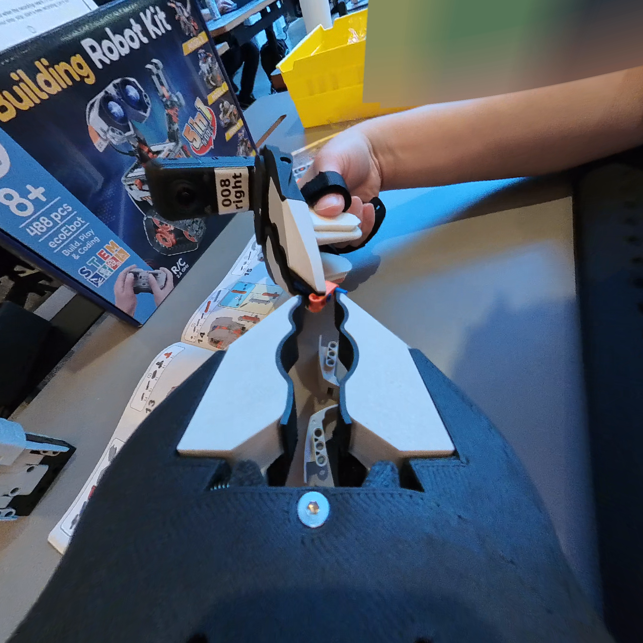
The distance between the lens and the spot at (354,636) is 3.7 cm.
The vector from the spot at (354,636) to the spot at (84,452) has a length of 32.6 cm.
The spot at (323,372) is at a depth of 20.5 cm.
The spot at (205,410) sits 7.4 cm from the camera.
